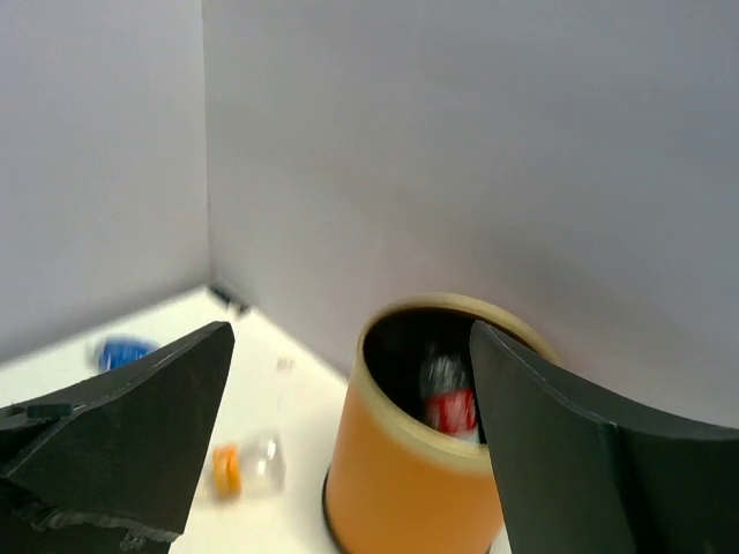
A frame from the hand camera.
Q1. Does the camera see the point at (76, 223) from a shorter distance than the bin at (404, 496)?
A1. Nope.

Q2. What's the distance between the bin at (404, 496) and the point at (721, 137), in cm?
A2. Roughly 42.1 centimeters.

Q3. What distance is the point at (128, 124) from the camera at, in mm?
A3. Roughly 704 millimeters.

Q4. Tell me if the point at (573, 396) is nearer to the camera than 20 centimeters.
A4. Yep.

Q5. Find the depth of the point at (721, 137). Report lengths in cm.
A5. Roughly 37.1 centimeters.

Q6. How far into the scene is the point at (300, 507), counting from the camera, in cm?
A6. Roughly 57.7 centimeters.

